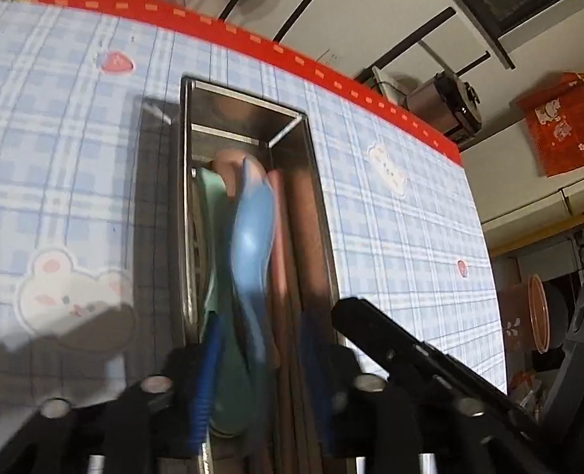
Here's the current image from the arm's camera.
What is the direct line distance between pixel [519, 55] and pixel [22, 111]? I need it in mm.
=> Around 1803 millimetres.
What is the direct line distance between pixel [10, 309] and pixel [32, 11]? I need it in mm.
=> Around 228 millimetres.
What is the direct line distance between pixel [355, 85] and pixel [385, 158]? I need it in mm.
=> Around 109 millimetres.
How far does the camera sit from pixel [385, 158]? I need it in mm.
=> It's about 366 millimetres away.
